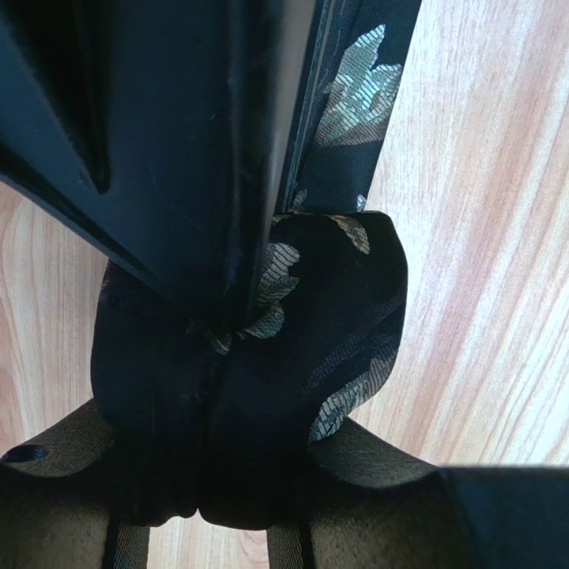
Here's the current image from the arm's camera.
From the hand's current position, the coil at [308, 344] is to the right.
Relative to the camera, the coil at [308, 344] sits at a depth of nine centimetres.
